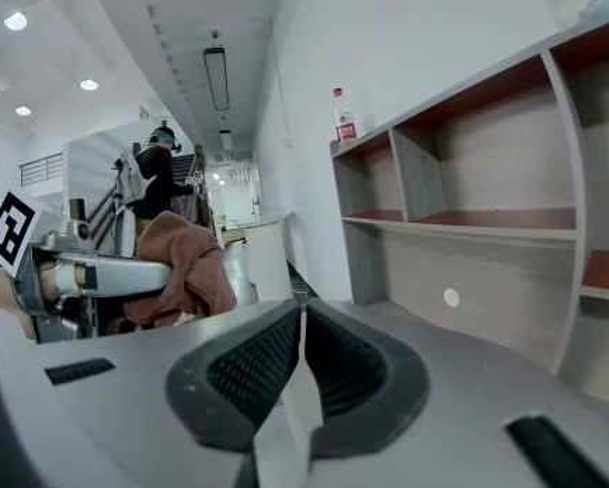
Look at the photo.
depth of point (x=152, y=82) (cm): 154.3
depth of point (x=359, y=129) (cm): 66.4
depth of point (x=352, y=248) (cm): 74.5
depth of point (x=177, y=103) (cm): 211.9
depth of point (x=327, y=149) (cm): 95.2
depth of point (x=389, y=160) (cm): 58.5
